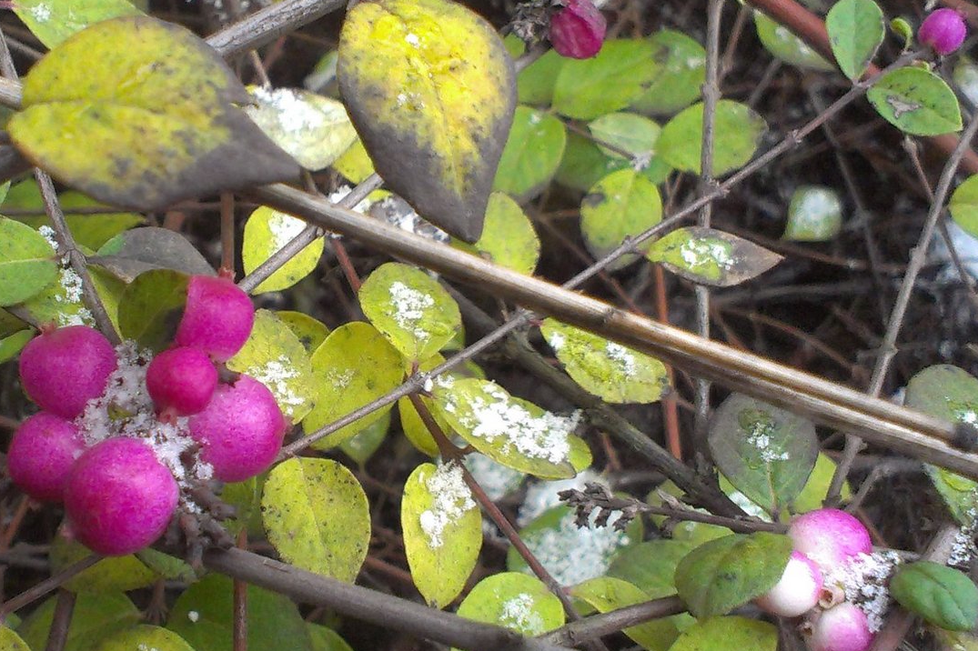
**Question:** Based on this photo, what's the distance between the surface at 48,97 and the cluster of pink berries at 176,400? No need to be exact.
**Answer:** 3 cm

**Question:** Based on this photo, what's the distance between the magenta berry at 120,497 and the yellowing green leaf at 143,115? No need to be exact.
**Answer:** 4 cm

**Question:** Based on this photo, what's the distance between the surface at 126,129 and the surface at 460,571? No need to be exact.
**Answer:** 9 cm

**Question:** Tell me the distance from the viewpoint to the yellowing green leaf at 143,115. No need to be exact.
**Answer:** 12 cm

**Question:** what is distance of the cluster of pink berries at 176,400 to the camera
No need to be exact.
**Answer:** 14 cm

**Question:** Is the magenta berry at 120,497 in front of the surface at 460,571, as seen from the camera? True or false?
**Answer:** true

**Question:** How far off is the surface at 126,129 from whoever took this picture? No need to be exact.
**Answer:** 12 cm

